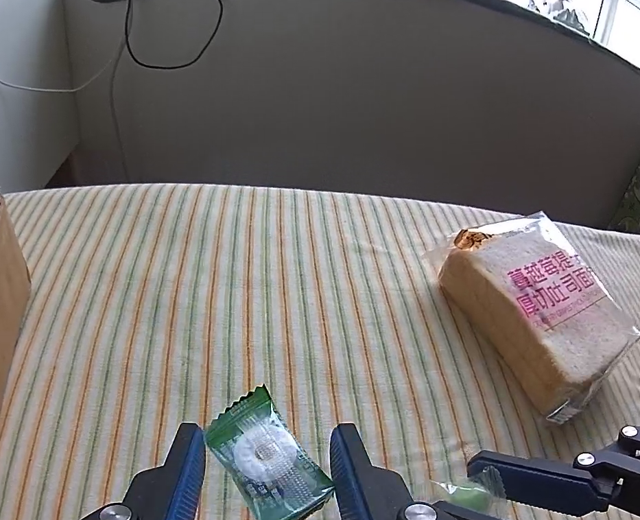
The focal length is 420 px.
The striped cloth at <242, 296> vs point <145, 3>: is the first one nearer the camera? Yes.
Out of point <290, 394> and the point at <271, 469>, which is closer in? Use a full sentence. Between point <290, 394> and the point at <271, 469>, the one that comes first in depth is the point at <271, 469>.
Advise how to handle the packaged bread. Grip gently to avoid squashing it.
I'd like to know the distance between the point at <271, 469> and the striped cloth at <242, 296>. Use a full sentence. The actual distance between the point at <271, 469> and the striped cloth at <242, 296> is close to 121 mm.
How far is point <404, 187> to point <573, 90>? Tell me briefly. The straight-line distance between point <404, 187> and point <573, 90> is 382 mm.
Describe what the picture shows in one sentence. A dark gripper is around a green wrapped candy on a striped cloth, with a packaged piece of bread to the right and a grey wall behind.
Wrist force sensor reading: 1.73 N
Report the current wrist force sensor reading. 1.73 N
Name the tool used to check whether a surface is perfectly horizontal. A spirit level
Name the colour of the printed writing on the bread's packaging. Pink
